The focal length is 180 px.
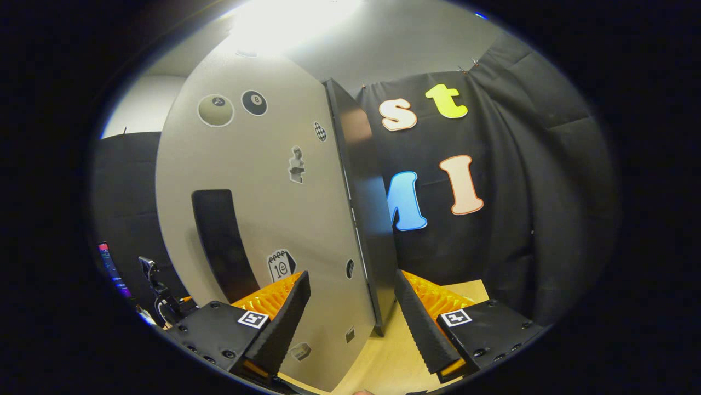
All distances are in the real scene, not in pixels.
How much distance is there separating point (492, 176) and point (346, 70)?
4.149 ft

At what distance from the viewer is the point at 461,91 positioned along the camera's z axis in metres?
0.66

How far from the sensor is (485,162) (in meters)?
0.63

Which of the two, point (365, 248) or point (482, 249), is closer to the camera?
point (365, 248)

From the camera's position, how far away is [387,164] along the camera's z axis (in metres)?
0.81

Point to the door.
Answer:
[274, 219]

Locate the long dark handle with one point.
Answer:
(222,241)

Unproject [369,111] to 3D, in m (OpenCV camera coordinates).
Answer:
(0.097, -0.573, 0.871)

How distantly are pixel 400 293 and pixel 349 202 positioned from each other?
0.26m

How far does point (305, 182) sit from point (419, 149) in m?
0.69

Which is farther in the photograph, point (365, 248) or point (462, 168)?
point (462, 168)

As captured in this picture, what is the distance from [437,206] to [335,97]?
0.64 m

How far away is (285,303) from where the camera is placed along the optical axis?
85mm

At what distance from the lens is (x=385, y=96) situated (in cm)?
84.8

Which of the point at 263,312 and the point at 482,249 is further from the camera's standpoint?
the point at 482,249

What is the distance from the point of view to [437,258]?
0.72 meters

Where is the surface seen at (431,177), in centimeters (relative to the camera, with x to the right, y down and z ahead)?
(36.0, -12.4, 73.8)

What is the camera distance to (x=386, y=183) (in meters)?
0.81

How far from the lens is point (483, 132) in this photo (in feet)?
2.06
